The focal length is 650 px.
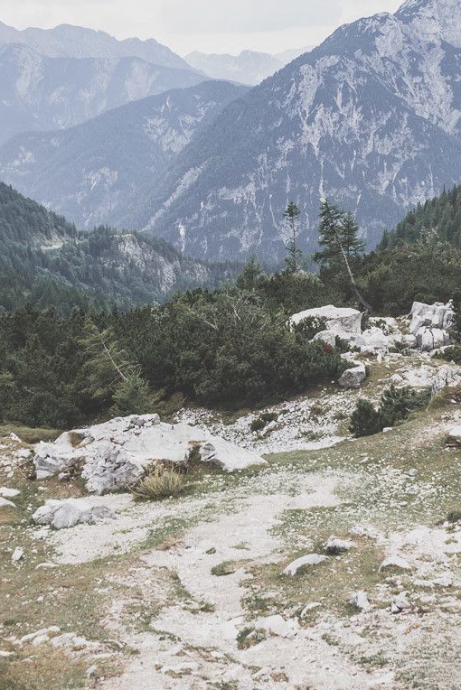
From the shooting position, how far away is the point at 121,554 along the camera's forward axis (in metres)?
20.5

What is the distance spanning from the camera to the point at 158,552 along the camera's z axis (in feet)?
67.0

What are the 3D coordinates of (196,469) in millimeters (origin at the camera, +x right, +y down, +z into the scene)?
(-1531, 5585, 29748)

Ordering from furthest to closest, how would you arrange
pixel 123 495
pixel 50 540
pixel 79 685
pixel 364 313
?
1. pixel 364 313
2. pixel 123 495
3. pixel 50 540
4. pixel 79 685

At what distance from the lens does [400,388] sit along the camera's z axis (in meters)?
34.4

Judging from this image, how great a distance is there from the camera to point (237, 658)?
13716 millimetres

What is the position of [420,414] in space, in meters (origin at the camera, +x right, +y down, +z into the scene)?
(8.90, 3.25, 30.60)

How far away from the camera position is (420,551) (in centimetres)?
1805

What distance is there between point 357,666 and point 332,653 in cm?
72

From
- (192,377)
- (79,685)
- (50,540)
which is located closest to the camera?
(79,685)

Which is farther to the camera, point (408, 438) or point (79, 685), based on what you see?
point (408, 438)

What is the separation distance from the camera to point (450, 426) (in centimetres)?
2779

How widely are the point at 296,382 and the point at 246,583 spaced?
22.2 m

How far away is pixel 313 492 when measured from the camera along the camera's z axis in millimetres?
24876

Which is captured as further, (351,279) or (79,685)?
(351,279)

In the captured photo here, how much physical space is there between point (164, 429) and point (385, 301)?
30.1 m

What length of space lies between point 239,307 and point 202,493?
20.9 m

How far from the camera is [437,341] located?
43.0 m

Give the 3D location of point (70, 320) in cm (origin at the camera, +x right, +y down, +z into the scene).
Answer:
(-1515, -238, 6104)

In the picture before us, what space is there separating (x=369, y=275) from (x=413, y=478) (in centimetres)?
3769

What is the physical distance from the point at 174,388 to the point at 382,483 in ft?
72.2

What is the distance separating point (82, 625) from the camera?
15.1m

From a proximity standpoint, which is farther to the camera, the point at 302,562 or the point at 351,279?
the point at 351,279
